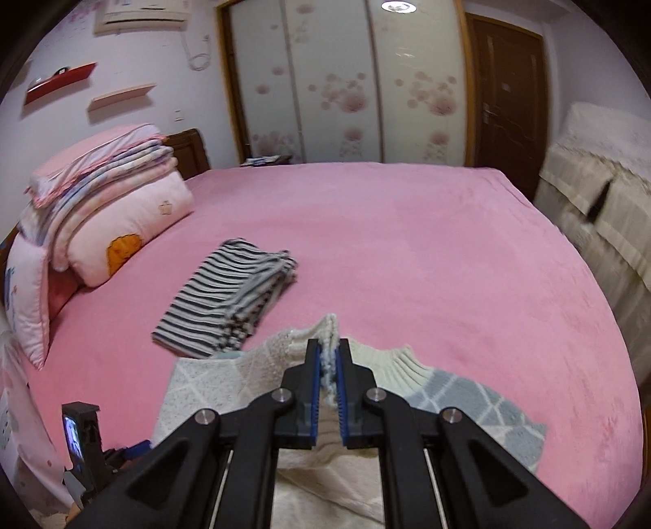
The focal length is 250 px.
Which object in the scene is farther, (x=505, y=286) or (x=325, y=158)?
(x=325, y=158)

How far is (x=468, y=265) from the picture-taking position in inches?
18.76

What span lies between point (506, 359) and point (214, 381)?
383 millimetres

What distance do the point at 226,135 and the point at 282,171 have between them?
114.9 cm

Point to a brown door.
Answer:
(509, 102)

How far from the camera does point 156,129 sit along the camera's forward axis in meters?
0.716

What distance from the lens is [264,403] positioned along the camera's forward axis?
0.238 ft

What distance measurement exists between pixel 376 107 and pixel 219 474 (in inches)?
83.81

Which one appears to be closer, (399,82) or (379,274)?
(379,274)

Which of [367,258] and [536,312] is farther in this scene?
[367,258]

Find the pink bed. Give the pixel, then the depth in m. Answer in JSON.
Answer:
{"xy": [427, 244], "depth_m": 0.562}

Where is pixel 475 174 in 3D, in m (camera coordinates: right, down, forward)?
(0.752, -0.538, 1.020)

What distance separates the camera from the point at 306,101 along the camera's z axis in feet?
5.595

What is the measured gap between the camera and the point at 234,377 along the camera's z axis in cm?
17.5

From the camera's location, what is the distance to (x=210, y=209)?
1001 millimetres

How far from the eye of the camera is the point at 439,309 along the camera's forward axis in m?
0.398

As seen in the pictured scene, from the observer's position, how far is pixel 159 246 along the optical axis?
2.515 ft

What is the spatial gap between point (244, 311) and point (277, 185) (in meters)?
0.898

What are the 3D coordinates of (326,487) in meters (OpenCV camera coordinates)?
(-0.001, 0.217, 0.195)
